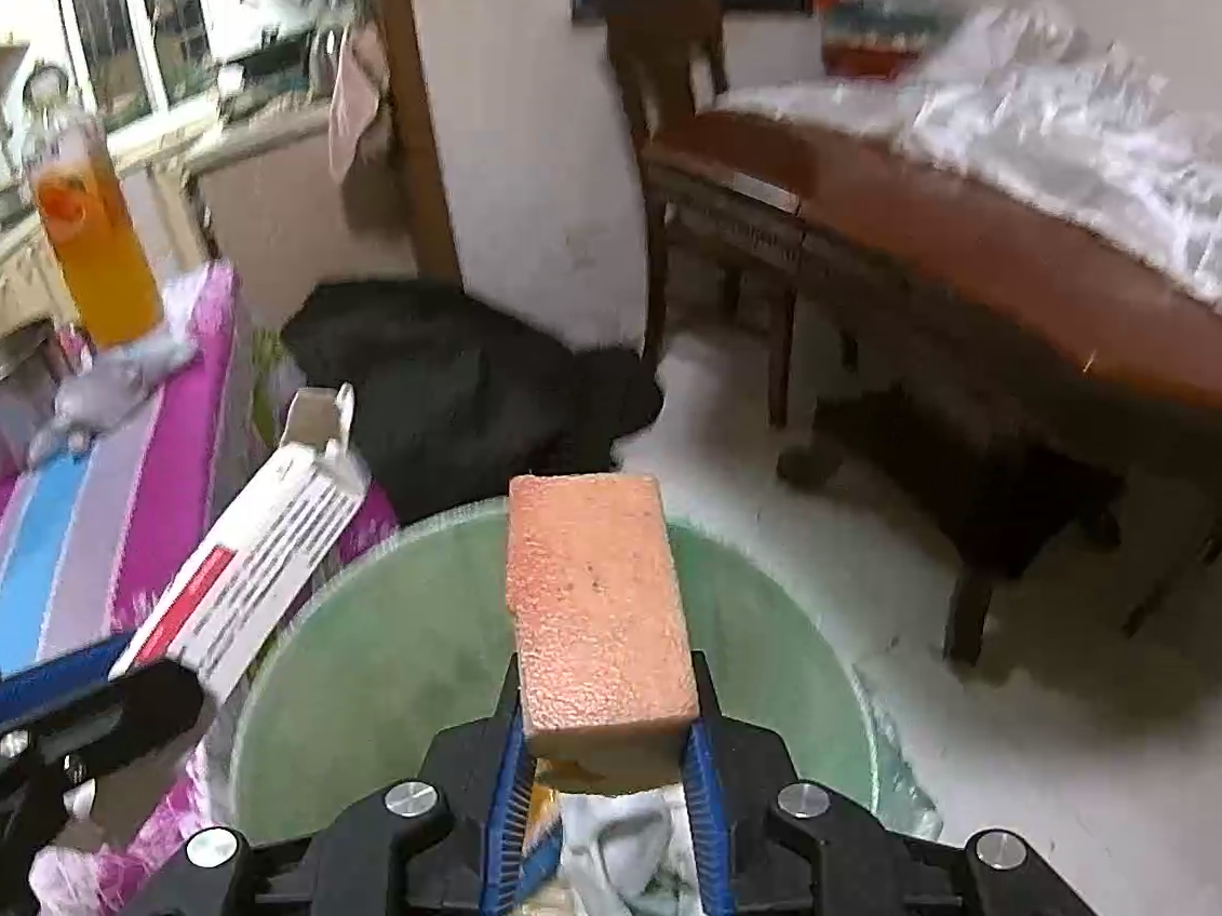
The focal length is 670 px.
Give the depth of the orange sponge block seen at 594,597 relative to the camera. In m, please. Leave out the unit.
0.110
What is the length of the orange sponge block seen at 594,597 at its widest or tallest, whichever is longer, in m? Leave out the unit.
0.059
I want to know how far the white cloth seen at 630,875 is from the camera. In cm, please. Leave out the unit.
27.2
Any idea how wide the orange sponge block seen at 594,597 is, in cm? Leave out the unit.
2.8
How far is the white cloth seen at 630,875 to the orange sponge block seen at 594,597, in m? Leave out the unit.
0.223
